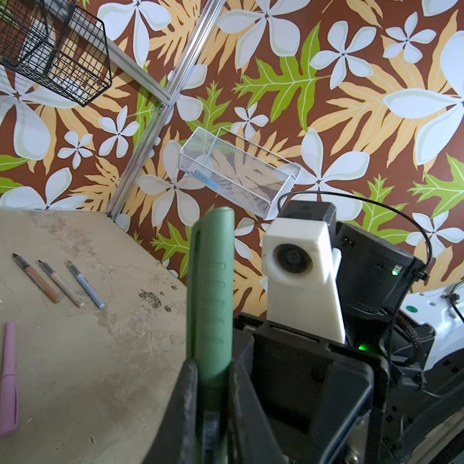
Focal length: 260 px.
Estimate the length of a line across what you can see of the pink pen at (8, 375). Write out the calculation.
True size ≈ 13.2 cm
Edge pixels: (8, 322), (8, 434)
Apparent size = 434 − 322 = 112 px
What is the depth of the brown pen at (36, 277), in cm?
46.6
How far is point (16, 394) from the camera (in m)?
0.29
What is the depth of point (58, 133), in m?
0.59
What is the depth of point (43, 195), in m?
0.65
